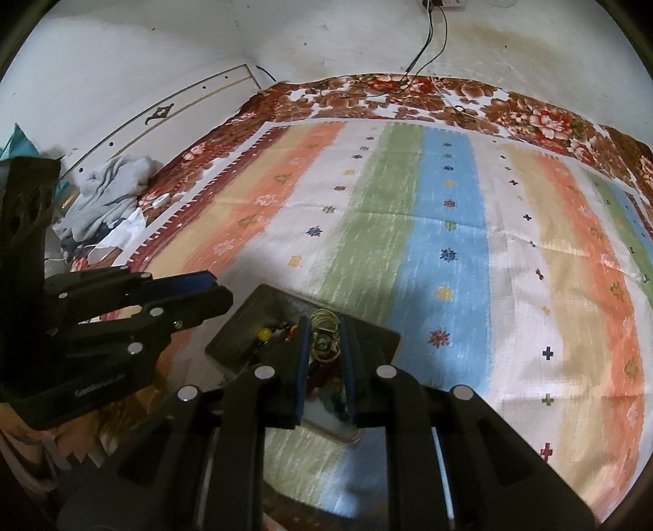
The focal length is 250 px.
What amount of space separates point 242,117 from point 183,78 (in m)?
0.36

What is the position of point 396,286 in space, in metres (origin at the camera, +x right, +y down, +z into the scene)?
(0.082, 0.026, 0.285)

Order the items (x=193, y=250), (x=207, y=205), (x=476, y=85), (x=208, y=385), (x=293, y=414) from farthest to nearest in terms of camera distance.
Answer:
1. (x=476, y=85)
2. (x=207, y=205)
3. (x=193, y=250)
4. (x=208, y=385)
5. (x=293, y=414)

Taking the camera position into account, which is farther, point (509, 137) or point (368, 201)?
point (509, 137)

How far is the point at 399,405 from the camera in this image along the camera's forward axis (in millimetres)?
64

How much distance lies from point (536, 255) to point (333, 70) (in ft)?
3.70

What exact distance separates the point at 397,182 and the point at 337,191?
4.35 inches

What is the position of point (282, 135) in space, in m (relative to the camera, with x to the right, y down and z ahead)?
(-0.132, -0.382, 0.669)

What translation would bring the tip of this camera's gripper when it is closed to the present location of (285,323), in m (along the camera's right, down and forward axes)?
(-0.045, 0.027, 0.133)

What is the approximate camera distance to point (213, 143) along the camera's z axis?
0.74 meters

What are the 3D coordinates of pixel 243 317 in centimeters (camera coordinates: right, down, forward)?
(-7.8, 4.9, 22.1)

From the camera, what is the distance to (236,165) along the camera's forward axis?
1.934ft

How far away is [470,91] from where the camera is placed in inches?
25.47

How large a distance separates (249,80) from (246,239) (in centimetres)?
112.0

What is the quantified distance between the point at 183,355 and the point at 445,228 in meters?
0.39

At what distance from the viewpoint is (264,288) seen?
0.23 meters

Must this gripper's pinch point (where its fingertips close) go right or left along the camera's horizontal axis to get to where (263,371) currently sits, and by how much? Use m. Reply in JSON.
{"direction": "left", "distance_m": 0.023}

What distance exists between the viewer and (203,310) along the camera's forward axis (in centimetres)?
12.2

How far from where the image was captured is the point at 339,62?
0.87 metres

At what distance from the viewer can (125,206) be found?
20.13 inches

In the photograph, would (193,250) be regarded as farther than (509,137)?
No

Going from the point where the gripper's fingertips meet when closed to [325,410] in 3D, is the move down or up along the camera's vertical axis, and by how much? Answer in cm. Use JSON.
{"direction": "down", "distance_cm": 9.7}

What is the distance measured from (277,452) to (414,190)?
1.371ft

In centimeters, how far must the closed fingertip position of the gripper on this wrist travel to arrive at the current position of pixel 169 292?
10.1

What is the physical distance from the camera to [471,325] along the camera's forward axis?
9.07 inches

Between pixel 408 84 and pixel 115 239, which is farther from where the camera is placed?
pixel 408 84

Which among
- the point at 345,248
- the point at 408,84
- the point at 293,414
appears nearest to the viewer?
the point at 293,414
